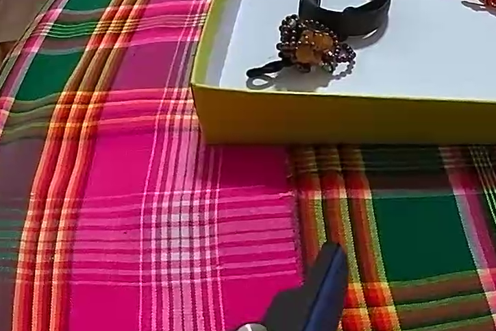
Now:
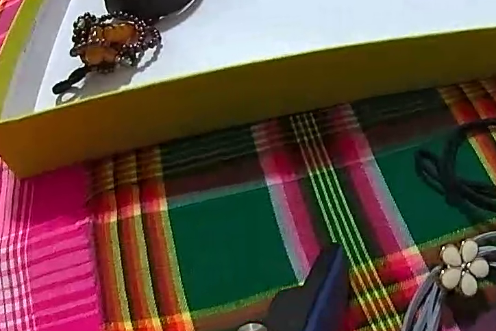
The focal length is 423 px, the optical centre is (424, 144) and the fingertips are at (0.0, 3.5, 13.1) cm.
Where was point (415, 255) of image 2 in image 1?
out of view
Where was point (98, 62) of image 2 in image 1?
[305, 62]
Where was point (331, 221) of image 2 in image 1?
out of view
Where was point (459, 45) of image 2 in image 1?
out of view
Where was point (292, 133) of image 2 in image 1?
[471, 159]
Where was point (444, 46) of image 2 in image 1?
out of view
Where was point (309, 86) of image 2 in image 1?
[482, 126]
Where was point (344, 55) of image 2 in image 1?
out of view
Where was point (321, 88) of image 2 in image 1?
[491, 130]
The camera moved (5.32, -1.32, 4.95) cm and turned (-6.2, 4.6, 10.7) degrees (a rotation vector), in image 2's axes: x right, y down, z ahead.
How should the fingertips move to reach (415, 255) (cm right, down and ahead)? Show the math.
Match in image 1: out of view, so can't triangulate
Depth ≈ 13.2 cm
Right of the camera = (x − centre x) × depth / focal length = (415 − 424) × 13.2 / 423 = -0.3 cm
Down from the camera = (y − centre y) × depth / focal length = (255 − 144) × 13.2 / 423 = 3.5 cm
From the fingertips = (right, down, depth) − fingertips = (-0.3, 3.5, 13.2) − (0.0, 3.5, 13.1) = (-0.3, 0.0, 0.1) cm
Between the fingers? yes
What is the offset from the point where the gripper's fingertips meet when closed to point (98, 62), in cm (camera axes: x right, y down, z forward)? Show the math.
Match in image 1: (305, 62)
Lens distortion: too large to triangulate
Depth ≈ 13.2 cm
Right of the camera ≈ -13.3 cm
Down from the camera ≈ -3.3 cm
From the fingertips = (right, down, depth) − fingertips = (-13.3, -3.3, 13.2) − (0.0, 3.5, 13.1) = (-13.3, -6.8, 0.1) cm
Between the fingers? no
